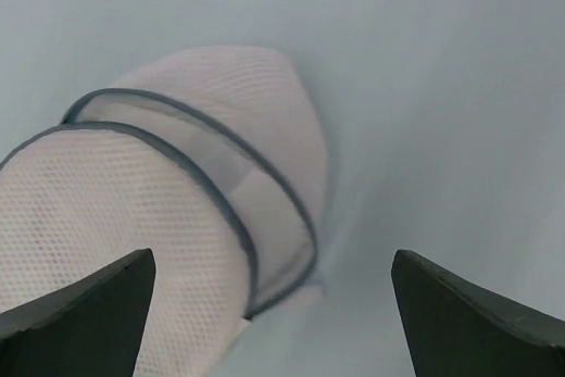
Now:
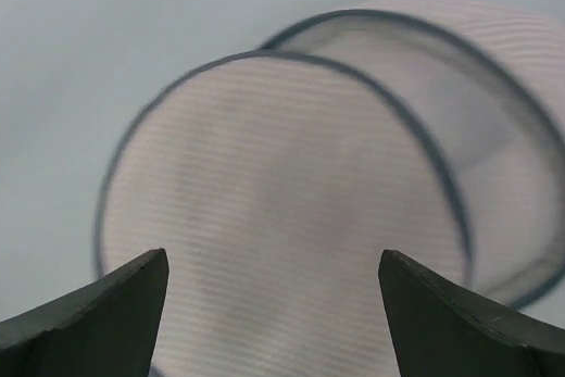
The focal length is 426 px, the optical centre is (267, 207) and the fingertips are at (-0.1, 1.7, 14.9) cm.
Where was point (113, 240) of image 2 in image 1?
out of view
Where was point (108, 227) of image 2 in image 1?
out of view
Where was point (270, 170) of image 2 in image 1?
[98, 215]
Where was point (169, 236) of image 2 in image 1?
[35, 279]
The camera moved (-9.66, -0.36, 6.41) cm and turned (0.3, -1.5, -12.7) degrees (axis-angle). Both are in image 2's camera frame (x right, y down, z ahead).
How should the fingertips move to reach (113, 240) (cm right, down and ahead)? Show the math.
In image 1: out of view, so can't triangulate
Depth by eye: about 19.3 cm
Right of the camera = (x - centre x) * depth / focal length = (113 - 267) * 19.3 / 426 = -7.0 cm
Down from the camera = (y - centre y) * depth / focal length = (240 - 207) * 19.3 / 426 = 1.5 cm
From the fingertips = (right, down, depth) - fingertips = (-7.0, 1.5, 19.3) - (-0.1, 1.7, 14.9) = (-6.9, -0.2, 4.4) cm
Between the fingers? no
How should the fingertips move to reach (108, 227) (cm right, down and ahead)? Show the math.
In image 1: out of view, so can't triangulate
Depth by eye: about 19.4 cm
Right of the camera = (x - centre x) * depth / focal length = (108 - 267) * 19.4 / 426 = -7.2 cm
Down from the camera = (y - centre y) * depth / focal length = (227 - 207) * 19.4 / 426 = 0.9 cm
From the fingertips = (right, down, depth) - fingertips = (-7.2, 0.9, 19.4) - (-0.1, 1.7, 14.9) = (-7.1, -0.8, 4.5) cm
Between the fingers? no
